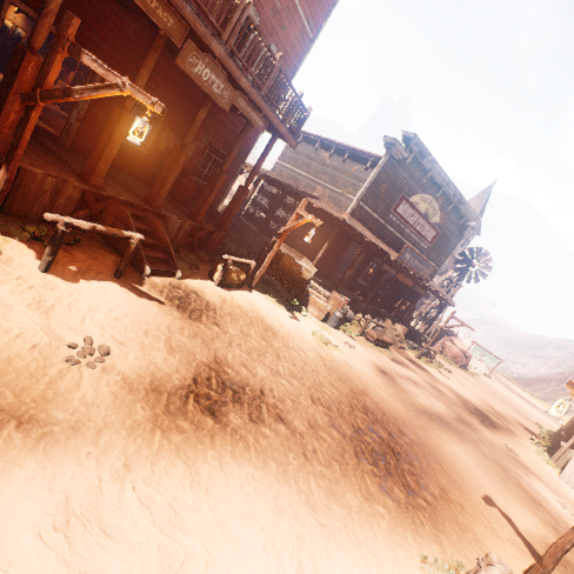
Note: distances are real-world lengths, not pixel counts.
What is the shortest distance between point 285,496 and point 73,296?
13.6 feet

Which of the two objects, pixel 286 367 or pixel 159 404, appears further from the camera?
pixel 286 367

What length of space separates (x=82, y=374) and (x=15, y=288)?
1698 mm

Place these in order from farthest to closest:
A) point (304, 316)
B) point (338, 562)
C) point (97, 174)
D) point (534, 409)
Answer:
point (534, 409), point (304, 316), point (97, 174), point (338, 562)

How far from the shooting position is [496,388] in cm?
3357

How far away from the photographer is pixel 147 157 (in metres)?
12.4

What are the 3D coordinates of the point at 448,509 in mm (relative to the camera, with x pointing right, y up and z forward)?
(2889, -4004, 6650)

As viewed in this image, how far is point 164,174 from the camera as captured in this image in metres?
9.66

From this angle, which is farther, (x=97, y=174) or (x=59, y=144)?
(x=59, y=144)

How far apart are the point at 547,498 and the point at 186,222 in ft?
44.3

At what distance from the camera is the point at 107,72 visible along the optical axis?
5.42 metres

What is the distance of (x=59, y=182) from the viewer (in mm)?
7156

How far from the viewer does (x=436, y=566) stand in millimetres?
4875

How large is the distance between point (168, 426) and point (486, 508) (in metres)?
7.12

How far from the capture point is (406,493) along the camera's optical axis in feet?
20.5

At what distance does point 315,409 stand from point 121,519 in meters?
4.58

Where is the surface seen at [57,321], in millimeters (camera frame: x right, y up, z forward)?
(-2978, -458, 4776)

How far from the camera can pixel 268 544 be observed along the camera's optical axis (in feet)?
11.9

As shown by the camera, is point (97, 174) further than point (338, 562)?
Yes

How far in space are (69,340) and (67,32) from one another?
13.8ft

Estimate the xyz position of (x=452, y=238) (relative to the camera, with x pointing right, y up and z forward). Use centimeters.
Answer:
(1043, 303, 2426)

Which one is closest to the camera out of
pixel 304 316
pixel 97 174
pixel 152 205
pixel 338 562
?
pixel 338 562

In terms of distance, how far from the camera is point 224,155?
51.4ft
